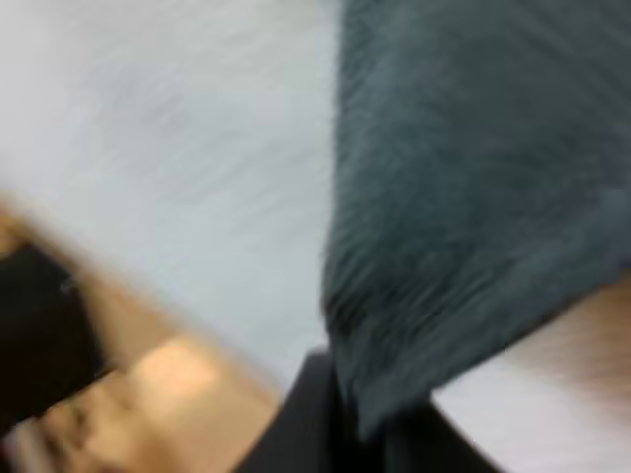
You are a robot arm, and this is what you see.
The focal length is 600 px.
In the real scene, pixel (162, 92) and pixel (243, 49) are separated by 0.041 meters, point to point.
When pixel (100, 125) and pixel (162, 92) are compared by distance to the camera, the closer is pixel (162, 92).
Between pixel (227, 129) and pixel (118, 117), the one that lies farther from the camera is pixel (118, 117).
In this image, the depth of pixel (243, 49) is roughly 0.133 meters.
